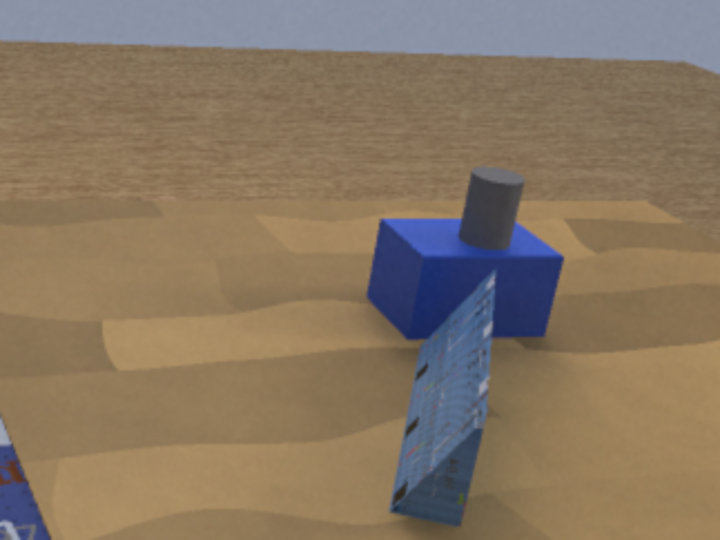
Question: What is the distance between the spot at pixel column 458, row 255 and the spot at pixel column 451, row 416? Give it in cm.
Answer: approximately 13.5 centimetres

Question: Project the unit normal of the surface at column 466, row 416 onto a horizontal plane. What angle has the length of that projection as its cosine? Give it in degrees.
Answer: approximately 30°

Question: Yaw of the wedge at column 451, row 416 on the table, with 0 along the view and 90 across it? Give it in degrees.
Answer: approximately 3°

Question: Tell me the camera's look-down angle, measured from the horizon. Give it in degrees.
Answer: approximately 20°

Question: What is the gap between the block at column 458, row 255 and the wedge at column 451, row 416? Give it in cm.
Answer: approximately 0.7 centimetres

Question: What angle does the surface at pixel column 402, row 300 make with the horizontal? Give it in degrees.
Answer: approximately 90°

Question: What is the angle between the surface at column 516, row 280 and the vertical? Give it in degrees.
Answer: approximately 0°

